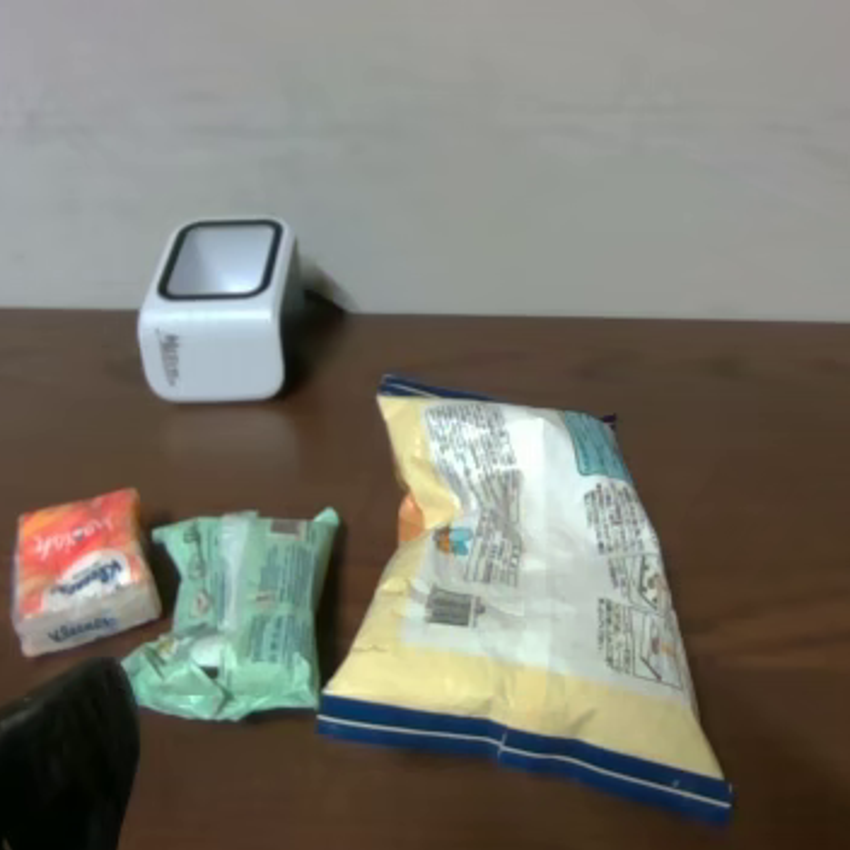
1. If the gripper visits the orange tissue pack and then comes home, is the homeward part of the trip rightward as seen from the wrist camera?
yes
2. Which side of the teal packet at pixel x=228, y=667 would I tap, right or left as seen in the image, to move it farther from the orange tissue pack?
left
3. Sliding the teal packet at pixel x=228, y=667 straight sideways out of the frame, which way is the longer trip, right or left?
right
